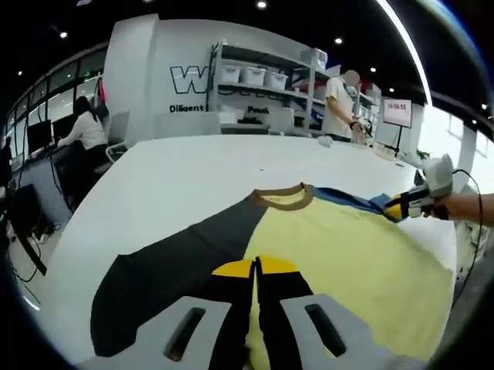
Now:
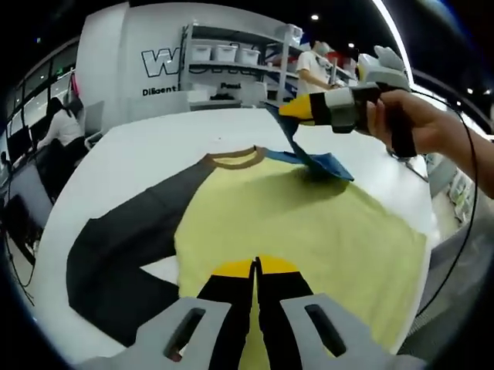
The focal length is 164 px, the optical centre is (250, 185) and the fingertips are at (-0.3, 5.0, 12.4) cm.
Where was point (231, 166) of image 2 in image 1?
[283, 207]
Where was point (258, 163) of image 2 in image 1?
[308, 203]
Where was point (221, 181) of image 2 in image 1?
[277, 224]
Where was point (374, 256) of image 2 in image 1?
[413, 295]
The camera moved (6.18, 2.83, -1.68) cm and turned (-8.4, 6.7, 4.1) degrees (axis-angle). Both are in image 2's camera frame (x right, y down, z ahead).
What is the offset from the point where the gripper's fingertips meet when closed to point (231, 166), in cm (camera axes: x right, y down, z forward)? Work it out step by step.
Match in image 1: (283, 207)
Lens distortion: small
Without the rotation = (283, 207) rotated by (8.4, -6.7, -4.1) degrees = (264, 181)
Shift in x = 264 − 231 = 33 px
Pixels from centre = 264 − 250 = 14 px
Depth = (focal length × move right − pixels from centre × move ahead) / shift = (164 × 6.18 − 14 × (-1.68)) / 33 = (1013.52 − (-23.52)) / 33 = 1037.04 / 33 = 31.4 cm
Right of the camera ≈ -3.8 cm
Down from the camera ≈ -3.5 cm
Offset = (right, down, depth) − fingertips = (-3.8, -3.5, 31.4) − (-0.3, 5.0, 12.4) = (-3.5, -8.5, 19.0) cm
Is that point where the fingertips would close? no
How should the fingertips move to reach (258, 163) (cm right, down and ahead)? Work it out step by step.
Match in image 1: (308, 203)
Lens distortion: too large to triangulate
Depth by eye ≈ 33.8 cm
Right of the camera ≈ 1.5 cm
Down from the camera ≈ -4.6 cm
Offset = (right, down, depth) − fingertips = (1.5, -4.6, 33.8) − (-0.3, 5.0, 12.4) = (1.8, -9.6, 21.4) cm
Is that point where the fingertips would close? no
